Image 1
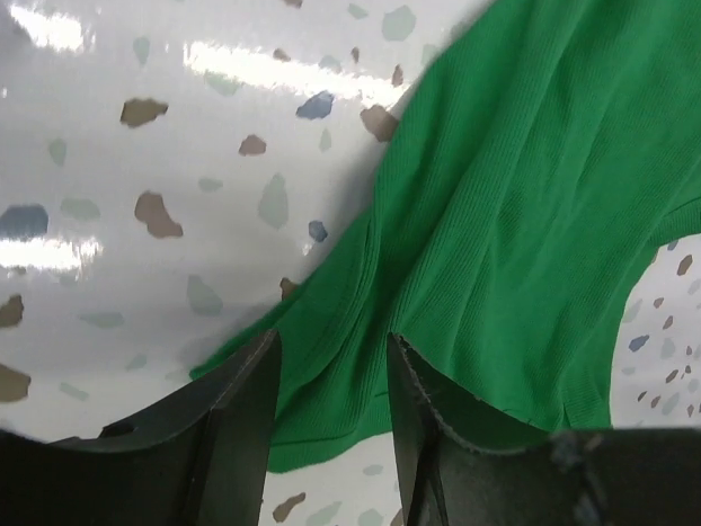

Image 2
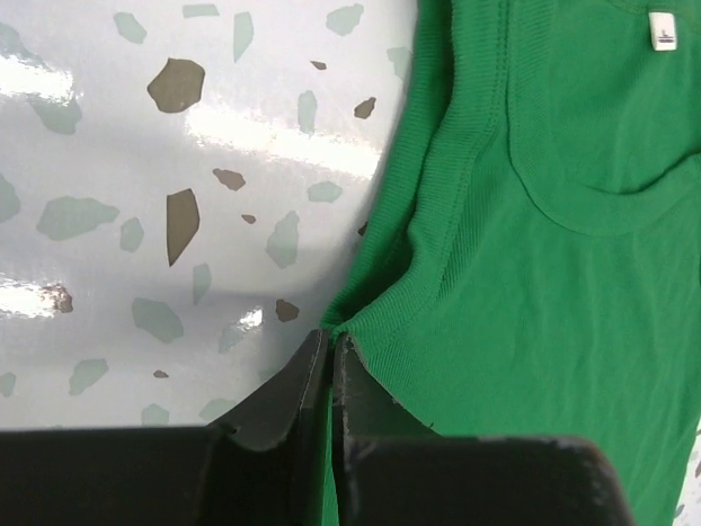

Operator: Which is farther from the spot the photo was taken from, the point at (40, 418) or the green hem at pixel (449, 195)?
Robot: green hem at pixel (449, 195)
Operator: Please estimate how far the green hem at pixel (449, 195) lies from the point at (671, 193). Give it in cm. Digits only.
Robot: 16.5
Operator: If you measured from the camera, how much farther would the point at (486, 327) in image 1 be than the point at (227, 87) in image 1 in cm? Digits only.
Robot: 5.9
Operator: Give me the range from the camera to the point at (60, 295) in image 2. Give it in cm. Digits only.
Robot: 14.3
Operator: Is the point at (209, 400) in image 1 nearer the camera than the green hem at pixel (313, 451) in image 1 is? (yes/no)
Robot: Yes.
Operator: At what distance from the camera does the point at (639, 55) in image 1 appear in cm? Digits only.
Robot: 19.5
